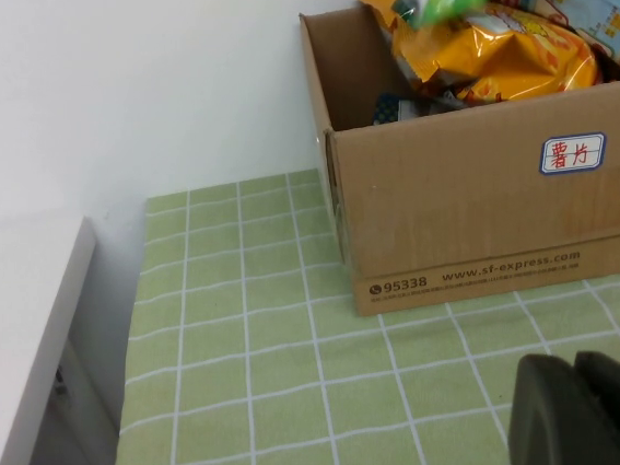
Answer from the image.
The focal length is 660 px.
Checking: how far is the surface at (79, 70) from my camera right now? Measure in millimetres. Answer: 591 mm
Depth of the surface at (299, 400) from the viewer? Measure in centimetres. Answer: 43.9 cm
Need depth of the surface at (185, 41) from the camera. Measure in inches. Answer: 23.0 in
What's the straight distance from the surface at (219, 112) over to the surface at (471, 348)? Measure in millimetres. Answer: 327 mm
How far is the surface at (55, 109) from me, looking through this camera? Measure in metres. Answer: 0.611 m
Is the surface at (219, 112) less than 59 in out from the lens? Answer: Yes
